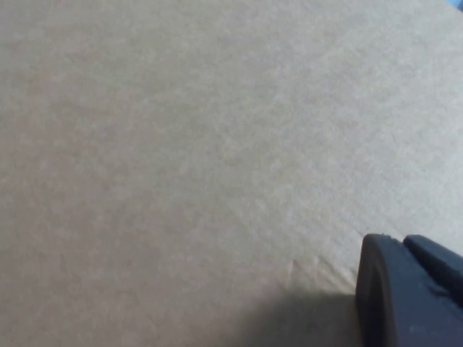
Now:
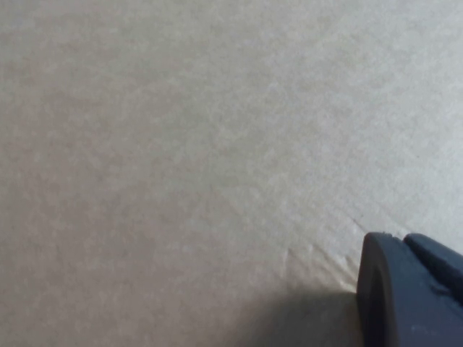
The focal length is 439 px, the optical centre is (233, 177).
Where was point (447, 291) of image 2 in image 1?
on the gripper
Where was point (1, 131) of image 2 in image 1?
[10, 139]
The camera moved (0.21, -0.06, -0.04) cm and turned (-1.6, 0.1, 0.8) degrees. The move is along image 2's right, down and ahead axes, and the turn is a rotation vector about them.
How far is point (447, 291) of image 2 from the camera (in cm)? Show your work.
Match in image 1: it moves with the camera, so can't triangulate
Depth by eye ≈ 8.8 cm
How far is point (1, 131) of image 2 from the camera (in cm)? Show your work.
Match in image 1: (10, 139)
Lens distortion: small
Without the rotation = (10, 139) rotated by (1.6, -0.1, -0.8) degrees = (8, 130)
Shift in x = 8 − 1 = 7 px, too small to triangulate
Depth by eye ≈ 13.7 cm
